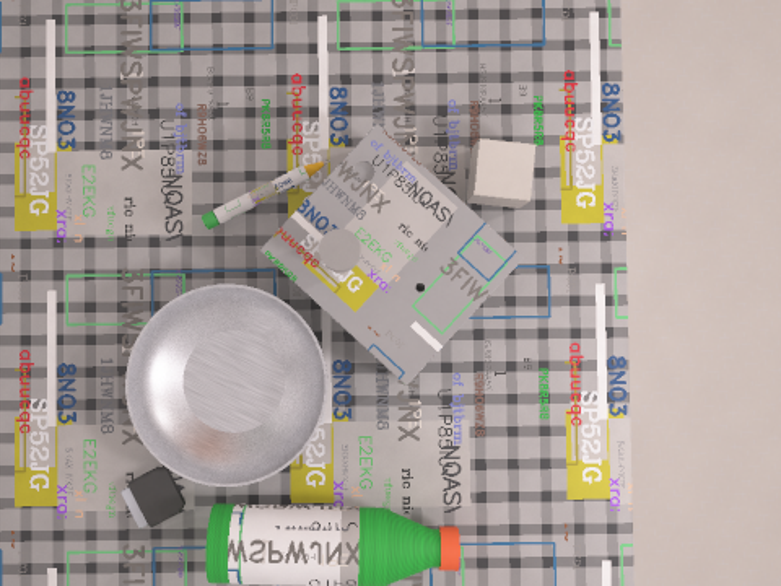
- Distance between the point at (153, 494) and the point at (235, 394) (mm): 93
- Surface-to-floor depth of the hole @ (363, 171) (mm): 4
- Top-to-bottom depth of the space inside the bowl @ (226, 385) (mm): 36
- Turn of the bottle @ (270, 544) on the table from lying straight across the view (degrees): 1
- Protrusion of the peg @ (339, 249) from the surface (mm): 28
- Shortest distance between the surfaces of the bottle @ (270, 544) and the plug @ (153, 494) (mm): 25
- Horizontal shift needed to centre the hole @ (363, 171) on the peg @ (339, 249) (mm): 57
